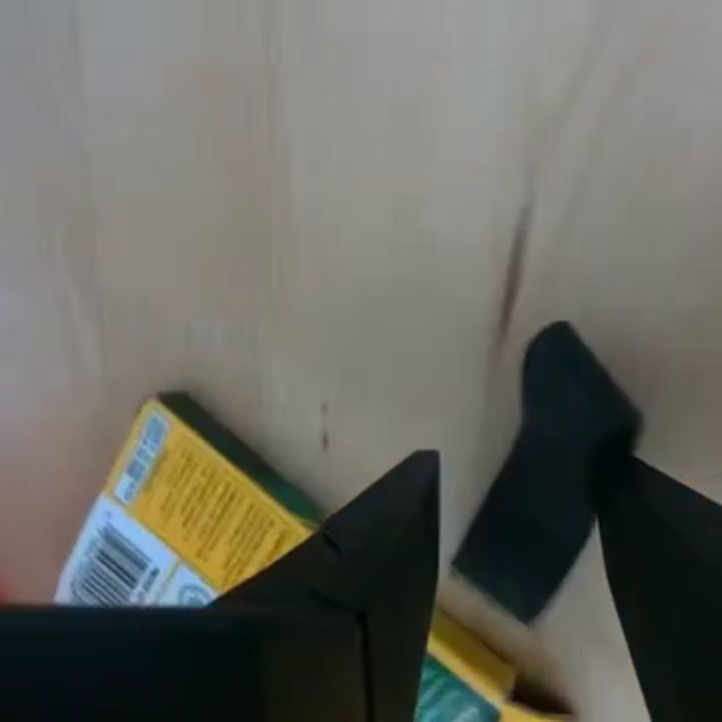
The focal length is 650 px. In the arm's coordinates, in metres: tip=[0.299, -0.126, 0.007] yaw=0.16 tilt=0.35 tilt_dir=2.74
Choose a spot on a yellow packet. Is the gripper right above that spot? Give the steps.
Yellow packet: pixel (201, 510)
Going straight down, the gripper lands at: (527, 464)
Gap right in the image ≈ -0.070 m
Gap up in the image ≈ -0.016 m
Image right, in the arm's axes = (cos(yaw), sin(yaw)) = (cos(0.16), sin(0.16)) = (0.987, 0.159)
Image up, in the arm's axes = (-sin(yaw), cos(yaw)) = (-0.159, 0.987)
Move = gap right × image right + gap up × image up = -0.070 × (0.987, 0.159) + (-0.016) × (-0.159, 0.987) = (-0.067, -0.027) m
Goal = tip + move = (0.299, -0.126) + (-0.067, -0.027) = (0.232, -0.153) m
Distance to move = √((-0.067)² + (-0.027)²) = 0.072 m
Lined up (within 0.02 m)? 0.072 ≥ 0.02, so no
